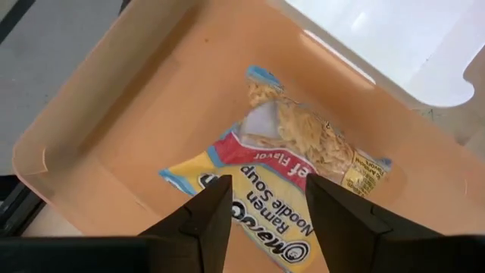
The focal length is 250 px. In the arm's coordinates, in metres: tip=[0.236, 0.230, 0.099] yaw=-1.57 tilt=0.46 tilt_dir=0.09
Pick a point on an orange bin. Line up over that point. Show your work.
Orange bin: at (114, 130)
Spot straight below the gripper: (263, 176)
Offset right in the picture ≈ -0.132 m
Offset up in the picture ≈ 0.039 m
Picture right, in the arm's axes = (cos(yaw), sin(yaw)) = (cos(-1.57), sin(-1.57)) = (0.001, -1.000)
Picture up, in the arm's axes = (-sin(yaw), cos(yaw)) = (1.000, 0.001)
Move = offset right * picture right + offset up * picture up = -0.132 * (0.001, -1.000) + 0.039 * (1.000, 0.001) = (0.039, 0.132) m
Target = tip + move = (0.236, 0.230) + (0.039, 0.132) = (0.275, 0.362) m
Length of the move = sqrt(0.039^2 + 0.132^2) = 0.138 m
Already lined up (within 0.02 m)? 0.138 >= 0.02, so no
